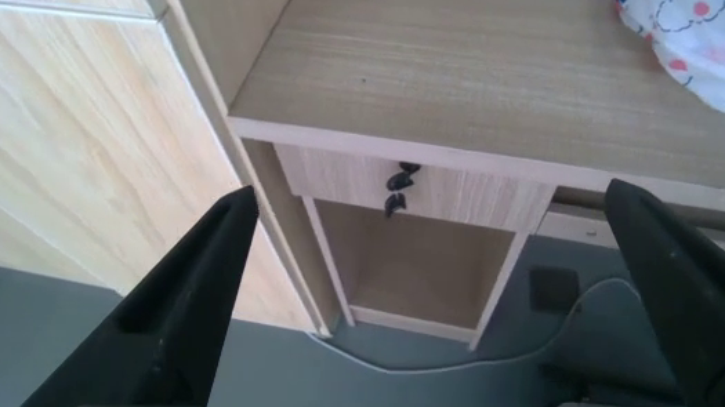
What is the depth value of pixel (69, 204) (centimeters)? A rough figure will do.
62
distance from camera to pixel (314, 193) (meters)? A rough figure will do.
0.53
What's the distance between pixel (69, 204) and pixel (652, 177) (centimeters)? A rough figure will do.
69
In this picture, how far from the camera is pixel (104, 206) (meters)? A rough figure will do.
0.60
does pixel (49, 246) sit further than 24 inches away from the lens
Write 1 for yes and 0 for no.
1
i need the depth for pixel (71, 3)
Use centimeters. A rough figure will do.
33
